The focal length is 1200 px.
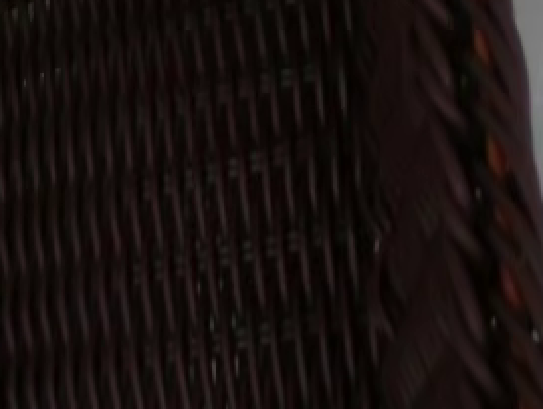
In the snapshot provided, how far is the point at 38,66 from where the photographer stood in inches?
13.95

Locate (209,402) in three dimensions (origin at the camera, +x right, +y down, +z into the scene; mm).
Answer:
(-16, 49, 303)

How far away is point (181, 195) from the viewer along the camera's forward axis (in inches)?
12.76

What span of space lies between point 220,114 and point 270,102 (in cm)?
1.5

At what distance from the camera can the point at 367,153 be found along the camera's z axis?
1.007 feet

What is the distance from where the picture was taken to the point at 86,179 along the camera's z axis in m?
0.336

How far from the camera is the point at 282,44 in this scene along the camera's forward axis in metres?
0.329

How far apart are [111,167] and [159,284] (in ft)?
0.126

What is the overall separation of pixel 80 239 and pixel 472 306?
159mm

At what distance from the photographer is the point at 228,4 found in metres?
0.339

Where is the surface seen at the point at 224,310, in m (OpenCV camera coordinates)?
(-0.012, 0.027, 0.309)

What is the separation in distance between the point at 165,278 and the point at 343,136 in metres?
0.060

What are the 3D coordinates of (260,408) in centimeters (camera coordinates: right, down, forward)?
(-0.3, 5.0, 29.8)

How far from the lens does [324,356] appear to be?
297 mm

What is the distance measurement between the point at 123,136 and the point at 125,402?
0.074 m

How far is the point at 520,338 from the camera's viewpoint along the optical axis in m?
0.192

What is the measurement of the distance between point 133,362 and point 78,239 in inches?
1.57

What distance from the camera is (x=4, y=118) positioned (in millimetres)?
352
